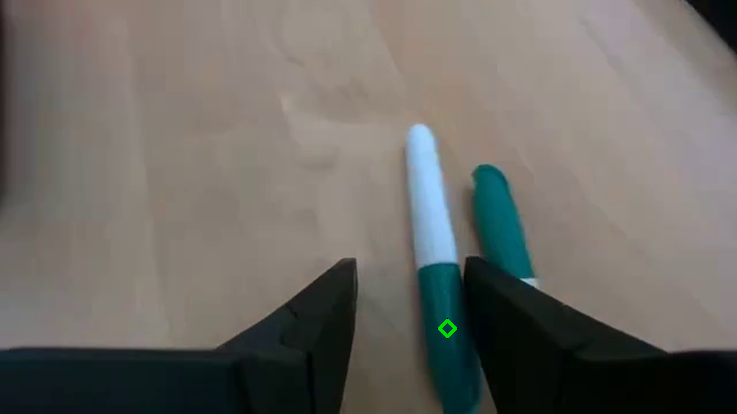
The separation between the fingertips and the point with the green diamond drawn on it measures 2 cm.
